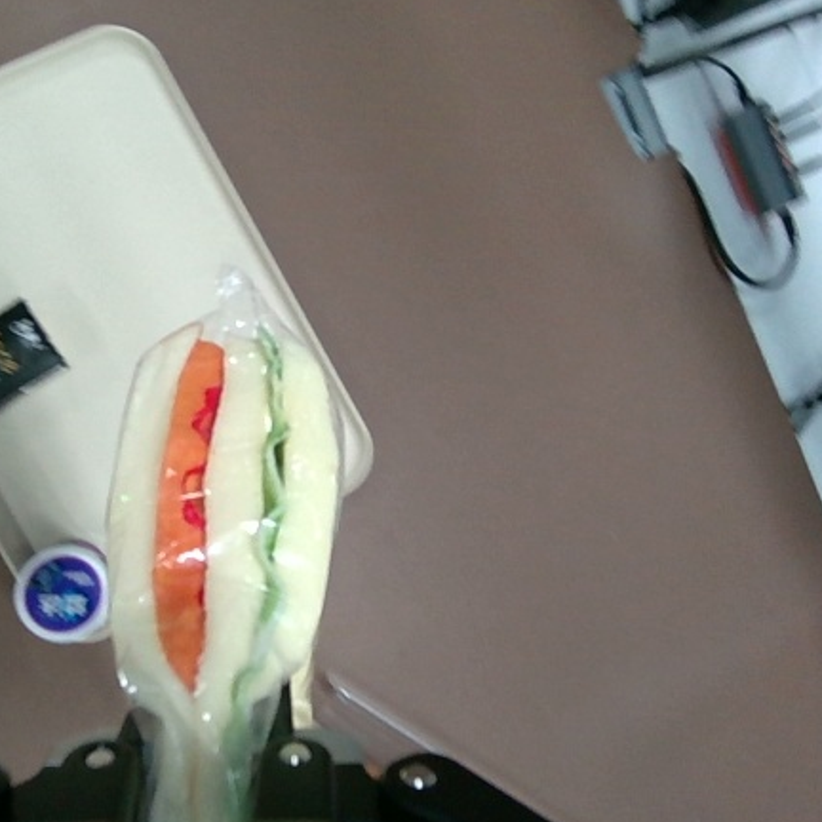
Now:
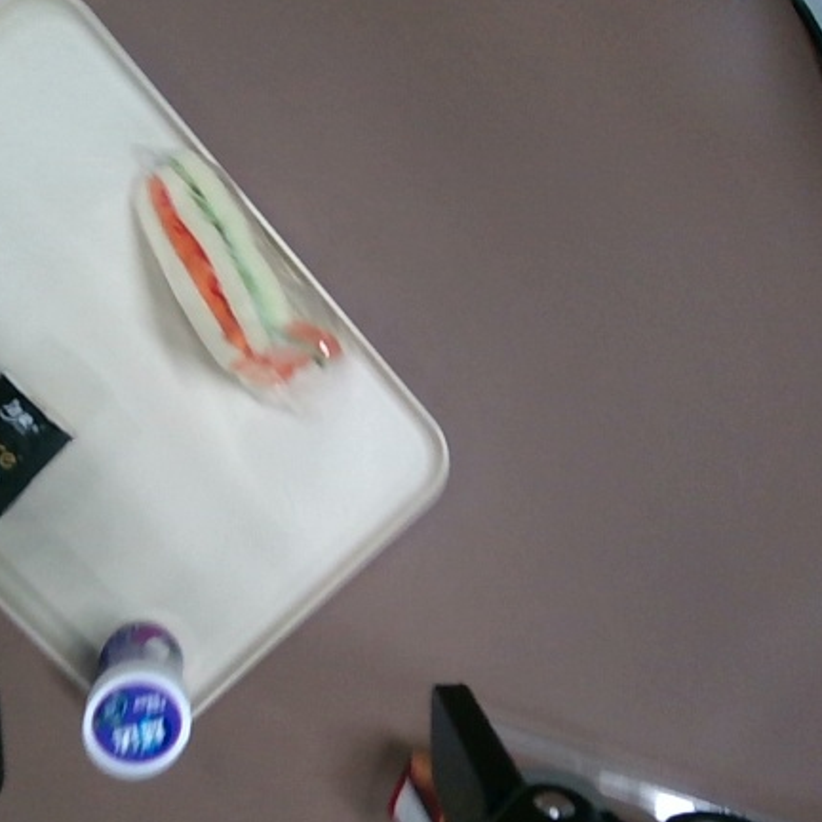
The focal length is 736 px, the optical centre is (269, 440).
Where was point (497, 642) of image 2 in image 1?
[386, 634]
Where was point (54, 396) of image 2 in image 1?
[59, 331]
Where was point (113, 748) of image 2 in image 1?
[37, 612]
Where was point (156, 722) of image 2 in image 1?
[79, 598]
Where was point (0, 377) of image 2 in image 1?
[20, 304]
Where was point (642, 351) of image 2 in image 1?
[542, 412]
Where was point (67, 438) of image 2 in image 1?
[62, 364]
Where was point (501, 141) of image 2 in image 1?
[453, 224]
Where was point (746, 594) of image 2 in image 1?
[607, 643]
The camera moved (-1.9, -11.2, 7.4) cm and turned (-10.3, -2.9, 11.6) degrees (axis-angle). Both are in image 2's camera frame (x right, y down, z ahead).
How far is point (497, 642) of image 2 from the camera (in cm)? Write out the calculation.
In image 1: (386, 634)
Lens distortion: small
Without the rotation = (386, 634) rotated by (10.3, 2.9, -11.6) degrees = (444, 469)
Shift in y = 469 - 642 = -173 px
Pixels from centre = 469 - 440 = 29 px
Depth = (focal length × move down - pixels from centre × move ahead) / shift = (736 × (-11.2) - 29 × 7.4) / (-173) = (-8243.2 - 214.6) / (-173) = -8457.8 / (-173) = 48.9 cm
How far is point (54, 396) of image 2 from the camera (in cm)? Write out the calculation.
In image 1: (59, 331)
Lens distortion: small
Without the rotation = (59, 331) rotated by (10.3, 2.9, -11.6) degrees = (60, 237)
Shift in y = 237 - 396 = -159 px
Pixels from centre = 237 - 440 = -203 px
Depth = (focal length × move down - pixels from centre × move ahead) / shift = (736 × (-11.2) - (-203) × 7.4) / (-159) = (-8243.2 - (-1502.2)) / (-159) = -6741 / (-159) = 42.4 cm
